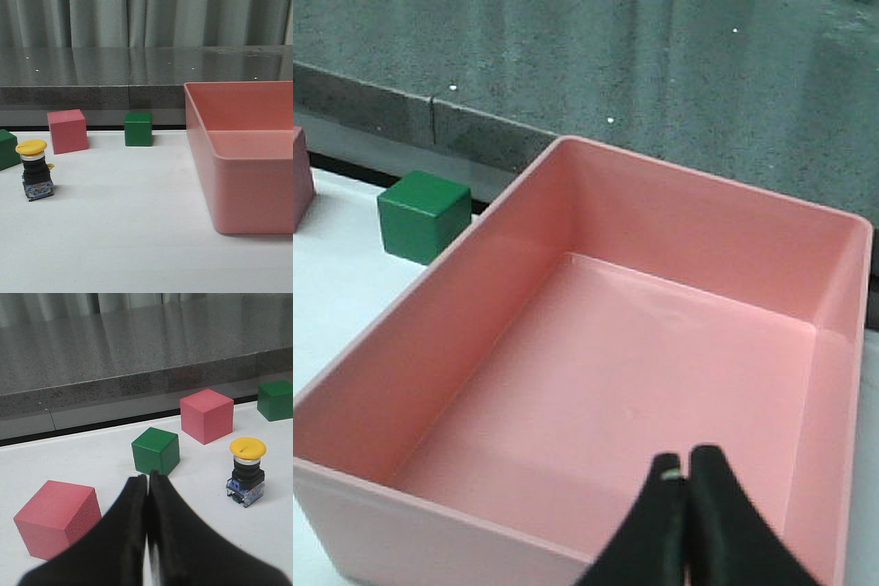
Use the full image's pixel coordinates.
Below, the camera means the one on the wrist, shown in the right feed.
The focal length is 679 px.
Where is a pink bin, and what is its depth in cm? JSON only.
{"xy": [524, 546], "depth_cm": 26.2}
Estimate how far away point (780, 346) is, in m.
0.52
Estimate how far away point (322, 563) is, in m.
0.34
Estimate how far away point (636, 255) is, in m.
0.55
